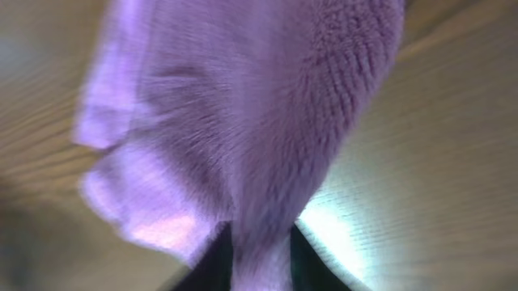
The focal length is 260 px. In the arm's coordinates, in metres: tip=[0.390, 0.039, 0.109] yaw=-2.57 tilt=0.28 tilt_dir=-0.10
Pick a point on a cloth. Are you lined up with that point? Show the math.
Cloth: pixel (232, 83)
Going straight down, the gripper lands at: (291, 151)
Offset right in the picture: about -0.045 m
Offset up in the picture: about 0.053 m
Picture right, in the arm's axes = (cos(yaw), sin(yaw)) = (cos(-2.57), sin(-2.57)) = (-0.841, -0.541)
Picture up, in the arm's axes = (-sin(yaw), cos(yaw)) = (0.541, -0.841)
Move = offset right * picture right + offset up * picture up = -0.045 * (-0.841, -0.541) + 0.053 * (0.541, -0.841) = (0.067, -0.020) m
Target = tip + move = (0.390, 0.039) + (0.067, -0.020) = (0.457, 0.019) m
Length of the move = sqrt(0.067^2 + (-0.020)^2) = 0.070 m
Lined up (within 0.02 m)? 0.070 >= 0.02, so no
